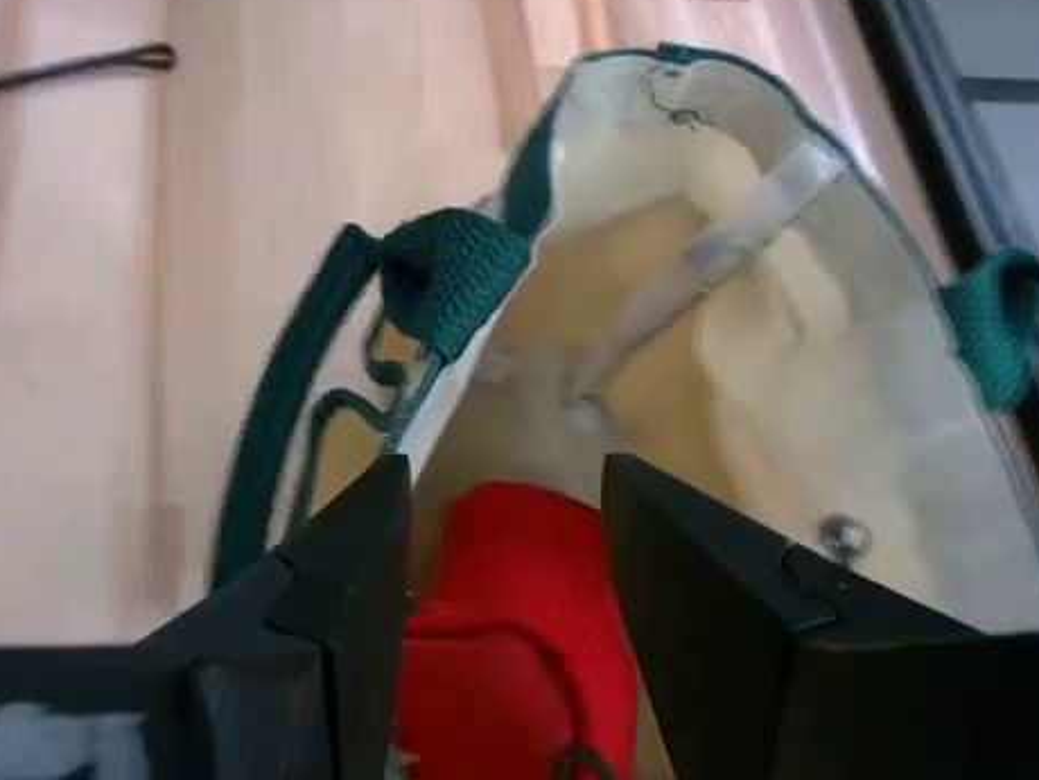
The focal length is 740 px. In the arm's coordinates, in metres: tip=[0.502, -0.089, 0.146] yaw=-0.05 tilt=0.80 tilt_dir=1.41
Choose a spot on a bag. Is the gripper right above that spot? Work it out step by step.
Bag: pixel (678, 306)
Where the gripper would land: (433, 611)
Gap right in the image ≈ 0.057 m
Gap up in the image ≈ 0.068 m
Image right, in the arm's axes = (cos(yaw), sin(yaw)) = (cos(-0.05), sin(-0.05)) = (0.999, -0.050)
Image up, in the arm's axes = (-sin(yaw), cos(yaw)) = (0.050, 0.999)
Move = gap right × image right + gap up × image up = 0.057 × (0.999, -0.050) + 0.068 × (0.050, 0.999) = (0.060, 0.065) m
New position = tip + move = (0.502, -0.089) + (0.060, 0.065) = (0.562, -0.024) m
Length of the move = √(0.060² + 0.065²) = 0.088 m
Lined up (within 0.02 m)? 0.088 ≥ 0.02, so no
